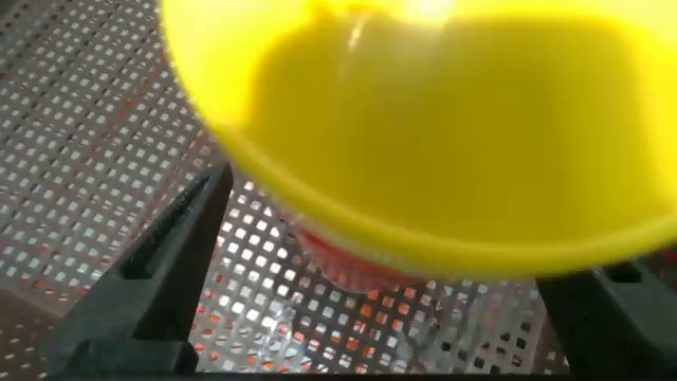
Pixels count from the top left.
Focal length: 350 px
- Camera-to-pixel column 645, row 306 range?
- 73 mm
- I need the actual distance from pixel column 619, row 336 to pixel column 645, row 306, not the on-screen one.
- 9 mm
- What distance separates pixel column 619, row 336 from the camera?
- 73 mm
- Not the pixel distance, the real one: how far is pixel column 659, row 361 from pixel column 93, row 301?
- 115 mm
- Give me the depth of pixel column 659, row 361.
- 65 mm
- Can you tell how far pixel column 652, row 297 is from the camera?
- 75 mm
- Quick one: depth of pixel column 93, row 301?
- 75 mm
